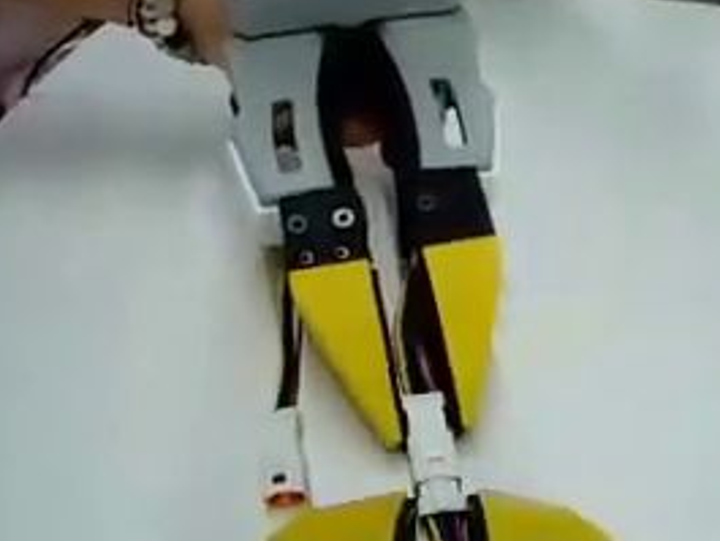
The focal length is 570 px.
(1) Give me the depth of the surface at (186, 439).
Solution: The camera is 148 mm from the surface at (186, 439).
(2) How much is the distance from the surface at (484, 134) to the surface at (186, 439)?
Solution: The distance is about 121 mm.
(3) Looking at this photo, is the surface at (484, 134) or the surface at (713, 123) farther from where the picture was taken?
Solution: The surface at (713, 123), I'd say.
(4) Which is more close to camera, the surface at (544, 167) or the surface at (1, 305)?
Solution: The nearer one is the surface at (1, 305).
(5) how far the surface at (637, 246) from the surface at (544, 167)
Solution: Around 66 mm.
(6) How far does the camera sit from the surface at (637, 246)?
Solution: Looks like 201 mm.
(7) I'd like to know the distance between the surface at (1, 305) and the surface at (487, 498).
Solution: Around 191 mm, point to point.
